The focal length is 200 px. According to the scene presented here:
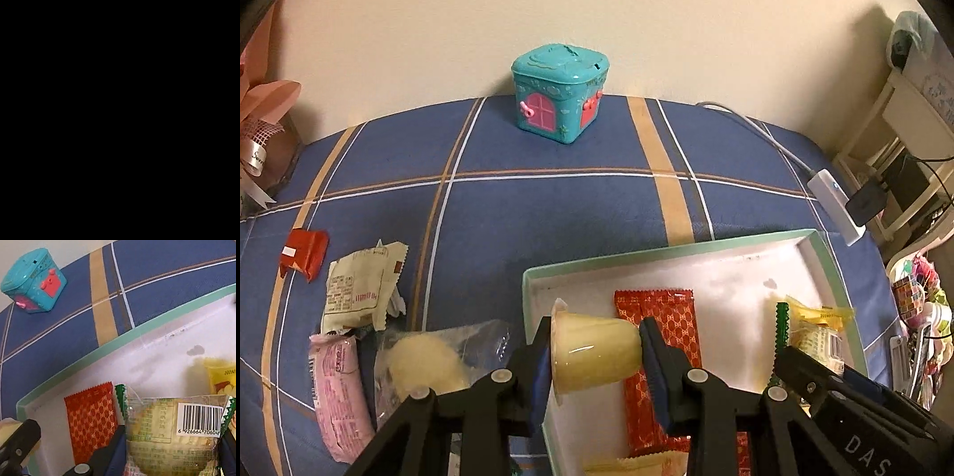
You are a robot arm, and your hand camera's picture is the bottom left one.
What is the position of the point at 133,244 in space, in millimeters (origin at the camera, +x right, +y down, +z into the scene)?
(16, -202, 323)

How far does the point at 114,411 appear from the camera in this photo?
0.195m

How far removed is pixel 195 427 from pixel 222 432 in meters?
0.015

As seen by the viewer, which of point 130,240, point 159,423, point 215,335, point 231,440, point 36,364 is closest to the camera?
point 231,440

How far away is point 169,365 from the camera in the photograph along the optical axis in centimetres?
19.7

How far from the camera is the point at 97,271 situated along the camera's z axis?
31.9 cm

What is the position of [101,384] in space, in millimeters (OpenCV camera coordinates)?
(-18, 27, 217)

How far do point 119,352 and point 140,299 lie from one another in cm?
7.9

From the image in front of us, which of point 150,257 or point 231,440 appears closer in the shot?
point 231,440

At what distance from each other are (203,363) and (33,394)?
0.190m

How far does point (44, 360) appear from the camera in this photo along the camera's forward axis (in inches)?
10.72

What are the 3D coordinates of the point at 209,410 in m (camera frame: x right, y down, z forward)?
(0.048, 0.028, 0.098)

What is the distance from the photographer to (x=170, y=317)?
197 mm

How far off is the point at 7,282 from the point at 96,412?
0.245 meters

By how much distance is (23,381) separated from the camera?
0.904 feet

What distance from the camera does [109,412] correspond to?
193 millimetres

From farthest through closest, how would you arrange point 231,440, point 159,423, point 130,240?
point 130,240 → point 159,423 → point 231,440

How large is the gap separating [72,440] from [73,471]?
13.2cm

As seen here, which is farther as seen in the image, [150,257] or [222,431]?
[150,257]

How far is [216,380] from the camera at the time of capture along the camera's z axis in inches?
5.47

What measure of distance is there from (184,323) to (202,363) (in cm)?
4.8

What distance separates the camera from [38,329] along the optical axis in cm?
31.1

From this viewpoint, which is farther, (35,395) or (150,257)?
(150,257)
